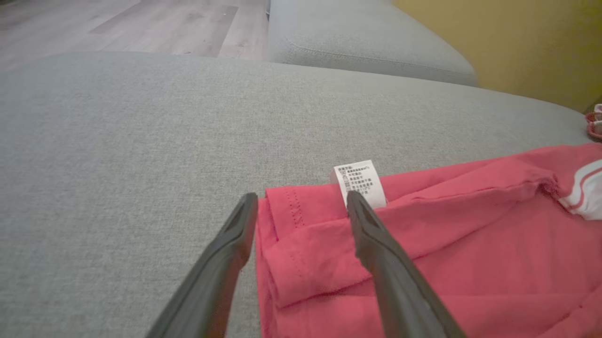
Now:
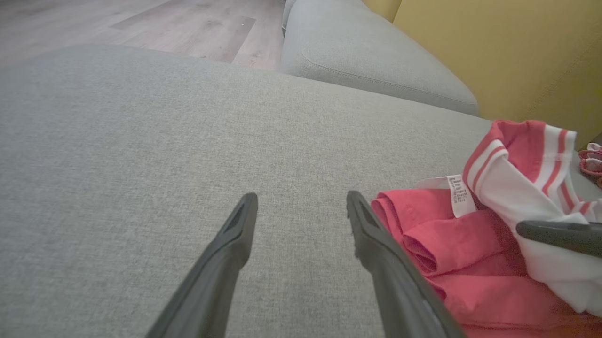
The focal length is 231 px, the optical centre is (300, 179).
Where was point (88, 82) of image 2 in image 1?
[57, 95]
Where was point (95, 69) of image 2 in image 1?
[64, 80]
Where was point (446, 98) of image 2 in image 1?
[441, 70]
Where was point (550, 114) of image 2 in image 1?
[551, 76]
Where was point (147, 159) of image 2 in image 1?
[121, 174]
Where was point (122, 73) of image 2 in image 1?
[93, 81]
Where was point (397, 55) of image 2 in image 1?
[387, 29]
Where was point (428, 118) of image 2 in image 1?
[423, 94]
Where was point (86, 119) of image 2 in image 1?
[55, 137]
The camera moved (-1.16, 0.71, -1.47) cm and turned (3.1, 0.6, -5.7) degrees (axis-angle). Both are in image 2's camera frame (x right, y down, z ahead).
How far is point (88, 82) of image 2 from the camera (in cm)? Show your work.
Same point in image 1: (57, 95)
Lens distortion: too large to triangulate
Depth ≈ 23.4 cm
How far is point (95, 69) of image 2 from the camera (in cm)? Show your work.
Same point in image 1: (64, 80)
Lens distortion: too large to triangulate
Depth ≈ 25.6 cm
